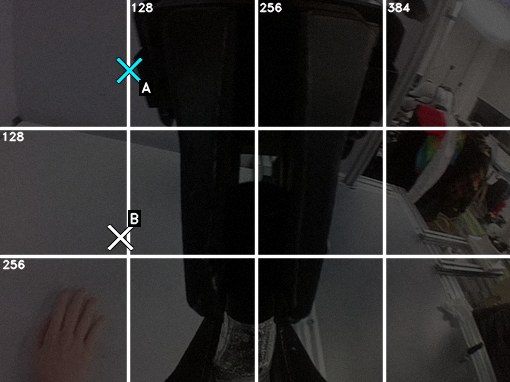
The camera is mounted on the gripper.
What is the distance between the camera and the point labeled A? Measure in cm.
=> 58.1 cm
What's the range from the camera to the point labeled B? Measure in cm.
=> 44.3 cm
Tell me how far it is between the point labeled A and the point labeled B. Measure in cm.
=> 40.3 cm
